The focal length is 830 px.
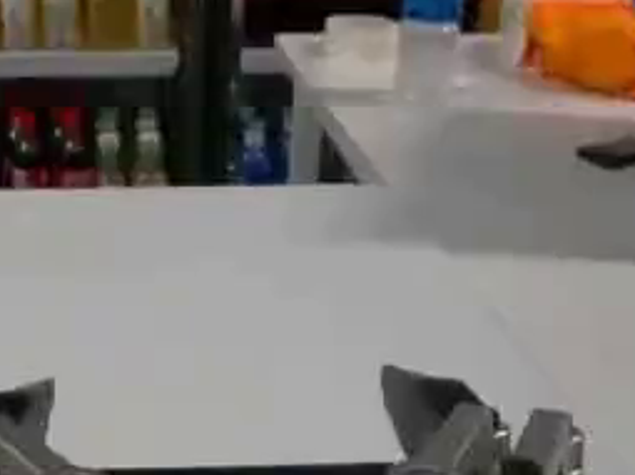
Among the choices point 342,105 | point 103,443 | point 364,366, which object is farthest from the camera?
point 342,105

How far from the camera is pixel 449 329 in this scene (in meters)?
0.51

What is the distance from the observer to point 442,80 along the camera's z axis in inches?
37.05

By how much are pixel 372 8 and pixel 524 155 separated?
0.69 meters

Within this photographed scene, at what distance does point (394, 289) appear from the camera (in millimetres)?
547

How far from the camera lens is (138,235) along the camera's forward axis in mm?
586

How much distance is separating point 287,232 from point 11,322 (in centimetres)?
22.0

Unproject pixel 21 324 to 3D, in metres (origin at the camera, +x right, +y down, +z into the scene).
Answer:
(-0.174, 0.051, 0.466)

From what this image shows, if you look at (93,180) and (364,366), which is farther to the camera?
(93,180)

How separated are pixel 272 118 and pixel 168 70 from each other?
24.0cm

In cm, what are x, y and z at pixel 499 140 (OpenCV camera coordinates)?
(17.7, -9.7, 85.0)

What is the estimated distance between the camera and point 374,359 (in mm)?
471

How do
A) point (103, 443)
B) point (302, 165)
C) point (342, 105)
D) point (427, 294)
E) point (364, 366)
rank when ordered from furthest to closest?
point (302, 165), point (342, 105), point (427, 294), point (364, 366), point (103, 443)

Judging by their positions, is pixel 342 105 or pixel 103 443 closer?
pixel 103 443

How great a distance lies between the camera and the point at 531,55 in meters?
1.11

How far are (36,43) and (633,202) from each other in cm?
94.5

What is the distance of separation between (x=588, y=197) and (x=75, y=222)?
424 mm

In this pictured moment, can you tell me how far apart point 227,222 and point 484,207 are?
21.3 cm

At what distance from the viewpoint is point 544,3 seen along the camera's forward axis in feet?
3.53

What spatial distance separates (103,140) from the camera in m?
1.36

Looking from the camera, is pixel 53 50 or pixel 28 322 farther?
pixel 53 50

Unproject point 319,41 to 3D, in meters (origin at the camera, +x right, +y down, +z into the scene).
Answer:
(0.000, -0.282, 1.191)

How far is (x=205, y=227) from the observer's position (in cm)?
60.9
